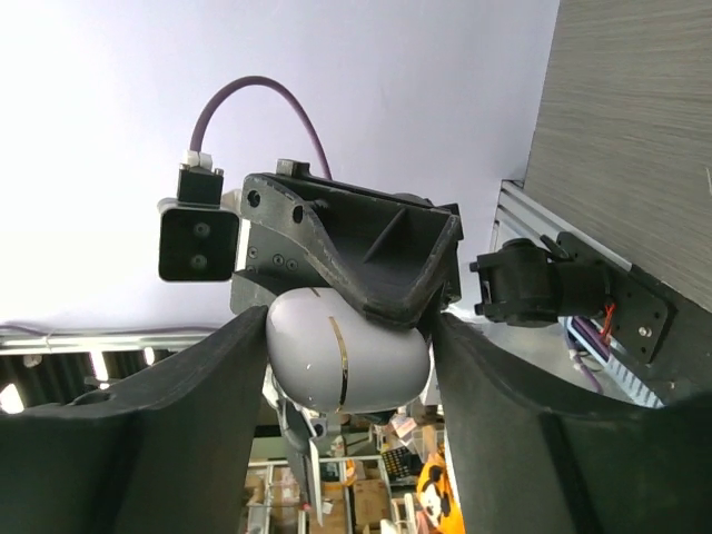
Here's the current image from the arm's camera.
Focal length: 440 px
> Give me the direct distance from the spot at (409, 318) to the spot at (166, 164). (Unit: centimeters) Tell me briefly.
Best guess: 65.4cm.
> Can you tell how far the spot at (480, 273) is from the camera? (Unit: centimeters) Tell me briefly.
About 46.9cm.
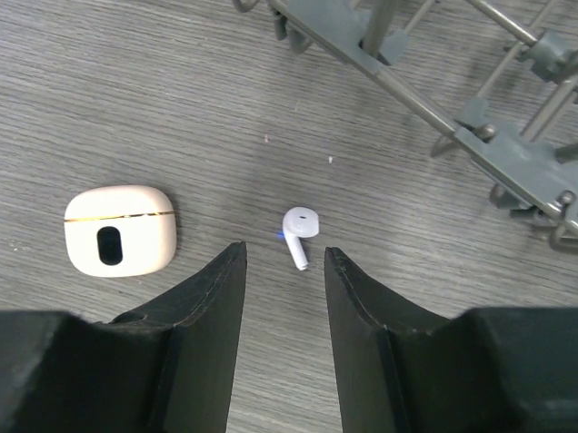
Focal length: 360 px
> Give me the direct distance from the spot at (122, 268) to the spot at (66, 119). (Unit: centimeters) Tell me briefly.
Best guess: 8.9cm.
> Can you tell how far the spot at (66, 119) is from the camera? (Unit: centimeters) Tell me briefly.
About 19.0cm.
